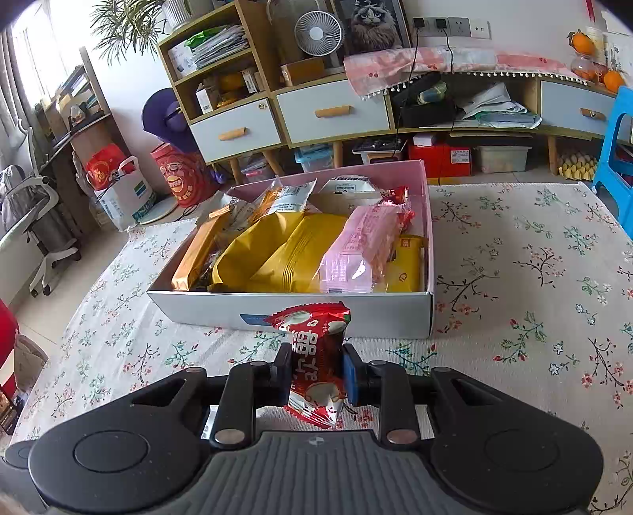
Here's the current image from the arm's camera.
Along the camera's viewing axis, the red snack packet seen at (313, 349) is 5.1 inches out.
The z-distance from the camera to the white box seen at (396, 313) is 7.0 inches.
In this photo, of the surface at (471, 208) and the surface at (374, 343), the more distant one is the surface at (471, 208).
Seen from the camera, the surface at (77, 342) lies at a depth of 12.1 inches.
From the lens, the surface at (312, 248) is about 9.0 inches away.
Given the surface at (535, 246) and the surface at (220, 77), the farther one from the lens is the surface at (220, 77).
